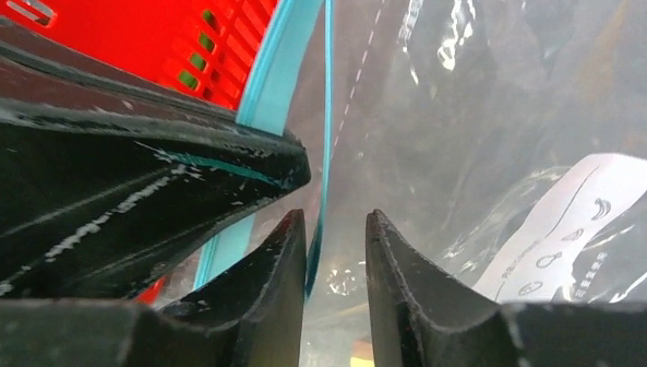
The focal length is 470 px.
The range from the camera to the surface at (560, 67) is 317 millimetres.
Ranking the surface at (550, 137) and the surface at (12, 59) by depth, the farther comes out as the surface at (550, 137).
In the real scene, the surface at (284, 272) and the surface at (332, 282) are separated by 247 millimetres, point to point.
The surface at (284, 272) sits 98 millimetres from the camera.
From where the picture was taken, the surface at (174, 258) is about 120 millimetres away.
As far as I can tell, the surface at (4, 204) is 95 millimetres from the camera.
Measured from the camera, the surface at (332, 282) is 339 millimetres away.
